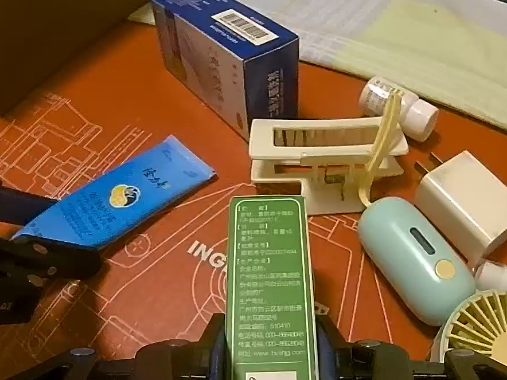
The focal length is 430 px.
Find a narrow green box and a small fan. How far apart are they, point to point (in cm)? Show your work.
Narrow green box: pixel (272, 285), depth: about 12.7 cm
Small fan: pixel (504, 339), depth: about 16.0 cm
Gap in the image plane: about 10.4 cm
Depth gap = 16.0 - 12.7 = 3.3 cm
Distance = sqrt(gap in the image plane^2 + depth gap^2) = sqrt(10.4^2 + 3.3^2) = 10.9 cm
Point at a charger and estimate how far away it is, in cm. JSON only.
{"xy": [473, 207], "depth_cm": 21.1}
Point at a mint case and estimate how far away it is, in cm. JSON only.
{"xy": [416, 262], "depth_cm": 19.0}
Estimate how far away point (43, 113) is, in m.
0.30
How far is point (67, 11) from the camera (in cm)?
30.8
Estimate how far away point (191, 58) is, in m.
0.27
